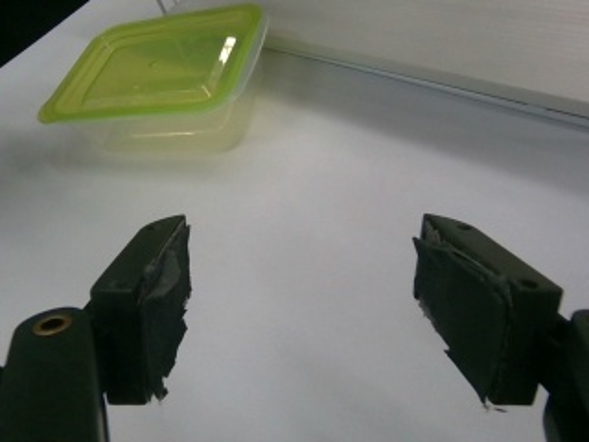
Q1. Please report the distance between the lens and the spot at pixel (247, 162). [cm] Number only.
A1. 26.6

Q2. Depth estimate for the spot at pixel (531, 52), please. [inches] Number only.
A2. 9.5

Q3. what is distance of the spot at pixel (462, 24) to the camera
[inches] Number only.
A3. 10.5

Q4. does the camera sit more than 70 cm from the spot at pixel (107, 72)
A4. No

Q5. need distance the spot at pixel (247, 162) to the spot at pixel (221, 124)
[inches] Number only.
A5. 1.9

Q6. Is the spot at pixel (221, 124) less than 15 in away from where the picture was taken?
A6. Yes

